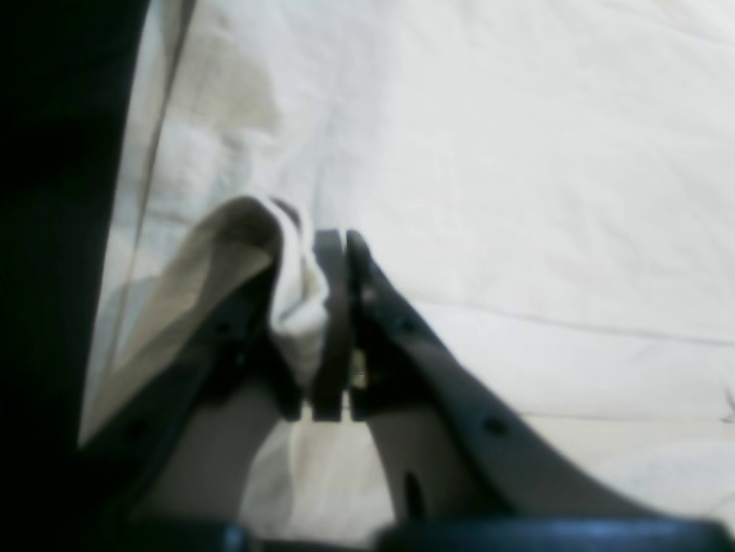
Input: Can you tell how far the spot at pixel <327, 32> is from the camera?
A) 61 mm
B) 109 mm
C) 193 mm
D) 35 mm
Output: C
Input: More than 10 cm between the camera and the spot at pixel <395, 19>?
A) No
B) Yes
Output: B
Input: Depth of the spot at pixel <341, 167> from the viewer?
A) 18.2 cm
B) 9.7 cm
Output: A
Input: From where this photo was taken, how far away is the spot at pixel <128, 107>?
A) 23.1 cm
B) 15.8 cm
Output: B
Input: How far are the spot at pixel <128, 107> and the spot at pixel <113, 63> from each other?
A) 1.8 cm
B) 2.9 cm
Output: A
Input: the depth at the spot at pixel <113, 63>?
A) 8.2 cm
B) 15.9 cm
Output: B
